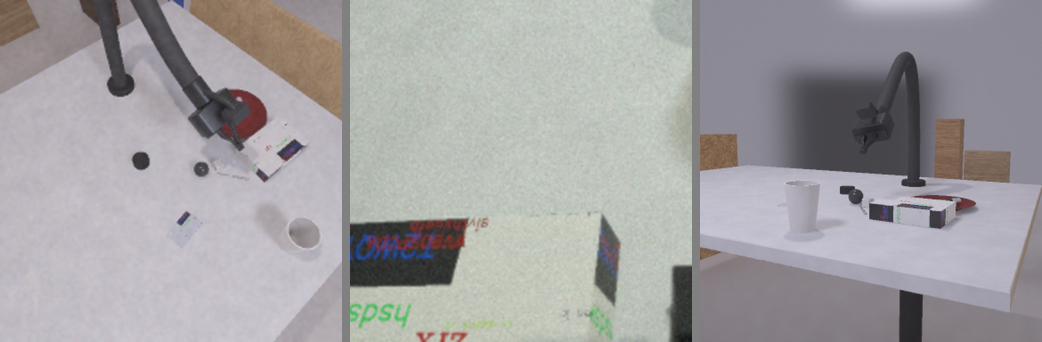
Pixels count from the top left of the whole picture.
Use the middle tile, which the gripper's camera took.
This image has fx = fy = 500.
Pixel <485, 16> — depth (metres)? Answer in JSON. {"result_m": 0.416}
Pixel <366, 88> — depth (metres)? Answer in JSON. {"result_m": 0.420}
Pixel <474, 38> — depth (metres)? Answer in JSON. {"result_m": 0.406}
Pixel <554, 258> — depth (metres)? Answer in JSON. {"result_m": 0.234}
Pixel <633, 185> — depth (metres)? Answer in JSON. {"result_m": 0.282}
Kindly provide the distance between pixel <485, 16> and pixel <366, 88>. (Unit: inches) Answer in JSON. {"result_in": 4.1}
